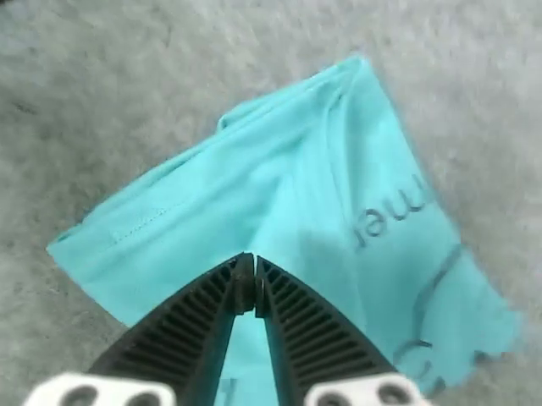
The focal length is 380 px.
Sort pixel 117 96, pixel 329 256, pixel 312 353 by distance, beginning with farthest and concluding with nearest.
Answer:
1. pixel 117 96
2. pixel 329 256
3. pixel 312 353

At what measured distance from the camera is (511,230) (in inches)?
7.85

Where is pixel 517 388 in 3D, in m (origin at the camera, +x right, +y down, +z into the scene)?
(0.128, 0.100, 0.204)

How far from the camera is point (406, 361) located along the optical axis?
15.7cm

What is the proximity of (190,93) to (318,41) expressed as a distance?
0.068 meters

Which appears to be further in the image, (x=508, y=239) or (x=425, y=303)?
(x=508, y=239)

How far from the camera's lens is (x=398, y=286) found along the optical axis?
6.16 inches

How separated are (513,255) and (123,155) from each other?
204 mm

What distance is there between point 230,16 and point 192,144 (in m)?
0.065

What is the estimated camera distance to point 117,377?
0.254 feet

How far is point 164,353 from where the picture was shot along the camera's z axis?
0.086 m

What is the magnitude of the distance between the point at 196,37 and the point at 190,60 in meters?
0.011

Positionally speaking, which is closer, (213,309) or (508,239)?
(213,309)

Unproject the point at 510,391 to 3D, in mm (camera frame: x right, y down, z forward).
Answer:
(124, 101, 204)

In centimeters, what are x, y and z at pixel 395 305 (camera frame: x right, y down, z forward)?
(4.8, 4.2, 15.7)

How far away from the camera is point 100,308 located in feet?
0.611

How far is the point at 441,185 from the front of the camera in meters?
0.196

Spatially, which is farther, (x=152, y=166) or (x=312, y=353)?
(x=152, y=166)

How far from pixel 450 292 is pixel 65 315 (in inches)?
6.96

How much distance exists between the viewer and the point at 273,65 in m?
0.188

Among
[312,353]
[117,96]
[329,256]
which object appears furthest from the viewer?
[117,96]

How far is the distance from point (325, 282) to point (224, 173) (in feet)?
0.202

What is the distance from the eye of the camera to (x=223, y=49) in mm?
186
